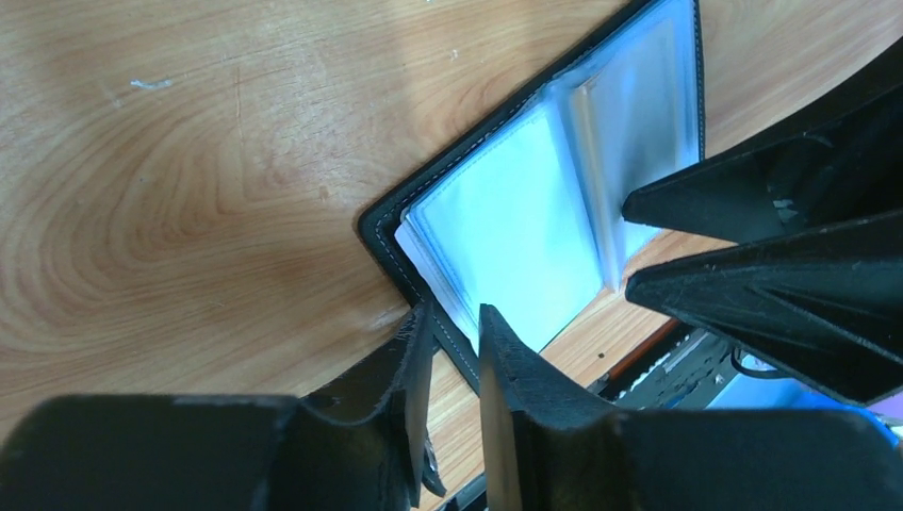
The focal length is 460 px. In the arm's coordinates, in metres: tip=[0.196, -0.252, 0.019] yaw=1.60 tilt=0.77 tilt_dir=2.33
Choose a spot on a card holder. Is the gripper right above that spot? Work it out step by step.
Card holder: pixel (380, 218)
Going straight down, the gripper lands at: (443, 305)
Error right in the picture ≈ -0.020 m
Error up in the picture ≈ 0.034 m
Picture right, in the arm's axes = (cos(yaw), sin(yaw)) = (cos(1.60), sin(1.60)) = (-0.029, 1.000)
Picture up, in the arm's axes = (-sin(yaw), cos(yaw)) = (-1.000, -0.029)
Move = error right · picture right + error up · picture up = -0.020 · (-0.029, 1.000) + 0.034 · (-1.000, -0.029) = (-0.033, -0.021) m
Goal = tip + move = (0.196, -0.252) + (-0.033, -0.021) = (0.163, -0.273) m
Distance to move = √((-0.033)² + (-0.021)²) = 0.039 m
Lined up (within 0.02 m)? 0.039 ≥ 0.02, so no
